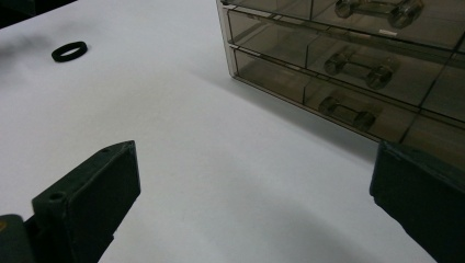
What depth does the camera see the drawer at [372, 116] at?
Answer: 6.0 in
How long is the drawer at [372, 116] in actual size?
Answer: 2.7 in
